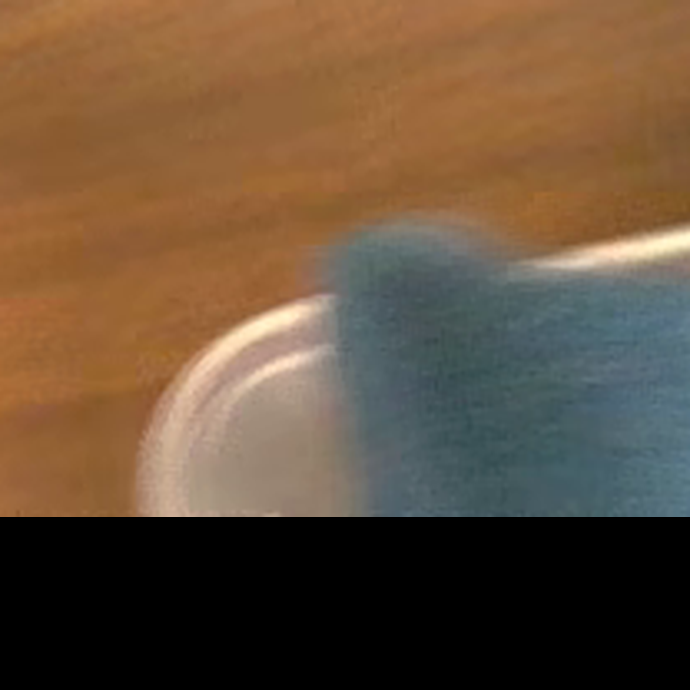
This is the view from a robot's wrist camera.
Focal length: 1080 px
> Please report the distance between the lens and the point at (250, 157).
323 mm.
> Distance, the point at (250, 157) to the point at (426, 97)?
Just about 53 mm.
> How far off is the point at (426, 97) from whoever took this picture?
311 mm, roughly.
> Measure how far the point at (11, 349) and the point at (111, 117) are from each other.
Estimated: 80 mm.
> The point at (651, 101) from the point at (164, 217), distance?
Approximately 139 mm.
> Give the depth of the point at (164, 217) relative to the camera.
Close to 327 mm.
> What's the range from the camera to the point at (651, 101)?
294 mm or so.
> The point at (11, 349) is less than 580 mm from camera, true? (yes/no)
Yes
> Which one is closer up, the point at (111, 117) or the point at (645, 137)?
The point at (645, 137) is closer to the camera.
